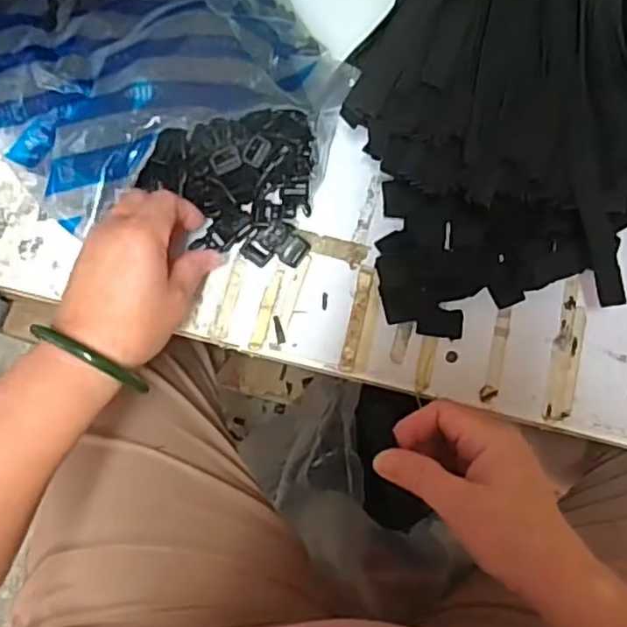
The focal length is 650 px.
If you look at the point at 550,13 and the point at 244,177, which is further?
the point at 244,177

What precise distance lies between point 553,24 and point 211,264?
10.32 inches

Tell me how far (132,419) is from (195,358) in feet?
0.334

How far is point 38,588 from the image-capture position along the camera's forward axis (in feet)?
1.739

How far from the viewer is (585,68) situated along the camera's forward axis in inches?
14.82

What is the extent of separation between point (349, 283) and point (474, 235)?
93mm

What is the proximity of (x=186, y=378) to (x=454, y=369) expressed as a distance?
10.10 inches

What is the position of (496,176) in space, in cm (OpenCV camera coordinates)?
(11.6, -8.6, 39.4)

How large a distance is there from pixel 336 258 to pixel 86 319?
171 mm

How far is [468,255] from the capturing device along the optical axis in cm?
44.5

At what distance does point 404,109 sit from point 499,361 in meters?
0.177

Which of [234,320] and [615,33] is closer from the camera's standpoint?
[615,33]

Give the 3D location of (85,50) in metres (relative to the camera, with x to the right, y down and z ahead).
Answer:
(-0.146, -0.172, 0.436)

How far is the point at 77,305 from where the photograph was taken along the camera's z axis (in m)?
0.374

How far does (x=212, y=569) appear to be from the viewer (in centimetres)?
49.8

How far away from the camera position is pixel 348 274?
45.5 cm

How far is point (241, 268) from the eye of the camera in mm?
460

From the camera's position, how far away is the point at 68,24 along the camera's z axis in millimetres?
444

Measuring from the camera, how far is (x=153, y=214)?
393 millimetres

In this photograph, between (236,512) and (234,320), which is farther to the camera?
(236,512)

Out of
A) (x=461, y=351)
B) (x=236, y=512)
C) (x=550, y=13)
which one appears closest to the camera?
(x=550, y=13)

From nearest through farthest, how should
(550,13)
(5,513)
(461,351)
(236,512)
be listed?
(5,513) → (550,13) → (461,351) → (236,512)

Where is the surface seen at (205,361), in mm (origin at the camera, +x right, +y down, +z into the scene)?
(-101, 45, 644)
